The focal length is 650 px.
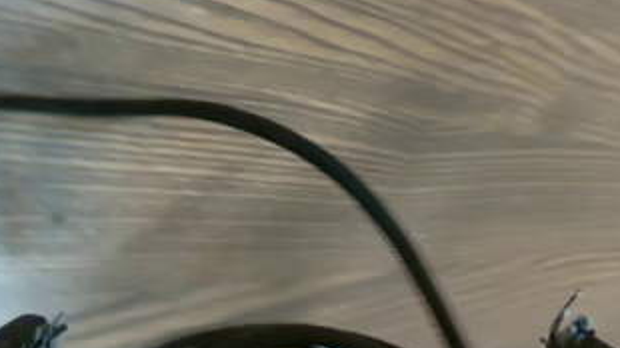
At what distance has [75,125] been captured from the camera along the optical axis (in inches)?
8.88

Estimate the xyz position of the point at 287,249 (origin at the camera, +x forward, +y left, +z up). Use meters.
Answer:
(0.317, 0.011, -0.036)

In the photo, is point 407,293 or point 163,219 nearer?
point 163,219

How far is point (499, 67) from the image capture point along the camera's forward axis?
13.95 inches

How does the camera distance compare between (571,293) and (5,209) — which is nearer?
(5,209)

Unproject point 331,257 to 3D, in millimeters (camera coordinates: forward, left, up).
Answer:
(338, -11, -42)

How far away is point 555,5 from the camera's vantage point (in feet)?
1.183

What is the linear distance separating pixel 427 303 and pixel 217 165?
0.200 metres

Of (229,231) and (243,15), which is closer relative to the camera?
(243,15)

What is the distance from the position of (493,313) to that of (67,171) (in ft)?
1.112

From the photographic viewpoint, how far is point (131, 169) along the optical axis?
24.6 cm

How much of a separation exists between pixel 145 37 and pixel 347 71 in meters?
0.098

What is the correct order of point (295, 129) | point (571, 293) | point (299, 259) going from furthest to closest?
point (571, 293) > point (299, 259) > point (295, 129)

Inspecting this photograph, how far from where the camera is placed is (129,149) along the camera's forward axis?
9.54 inches

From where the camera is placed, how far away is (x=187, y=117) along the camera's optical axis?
25.1cm

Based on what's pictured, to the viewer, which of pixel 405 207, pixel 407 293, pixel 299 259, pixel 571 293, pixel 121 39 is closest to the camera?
pixel 121 39

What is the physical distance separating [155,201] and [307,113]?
0.248 feet

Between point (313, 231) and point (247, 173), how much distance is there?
0.058 metres

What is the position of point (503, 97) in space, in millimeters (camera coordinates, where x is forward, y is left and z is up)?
(369, -110, 44)

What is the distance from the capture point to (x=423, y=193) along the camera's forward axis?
362 millimetres

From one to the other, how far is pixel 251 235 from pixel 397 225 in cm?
9.7

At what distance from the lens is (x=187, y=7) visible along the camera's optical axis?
23.0 centimetres

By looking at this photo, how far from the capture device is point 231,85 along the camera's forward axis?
0.256 meters
